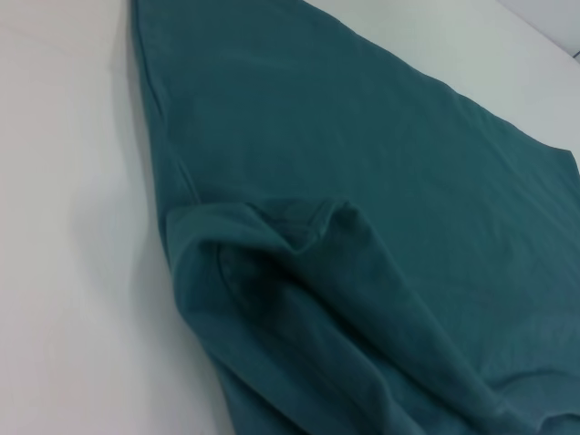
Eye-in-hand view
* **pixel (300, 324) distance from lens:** 25.0 centimetres
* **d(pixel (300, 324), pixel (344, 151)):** 16.0 centimetres
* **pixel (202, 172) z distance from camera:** 28.1 centimetres
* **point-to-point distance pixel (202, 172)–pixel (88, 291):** 9.2 centimetres
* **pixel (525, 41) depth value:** 88.1 centimetres
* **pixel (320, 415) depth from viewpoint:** 23.1 centimetres
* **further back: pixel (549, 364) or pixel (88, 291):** pixel (549, 364)
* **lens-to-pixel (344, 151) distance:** 37.7 centimetres
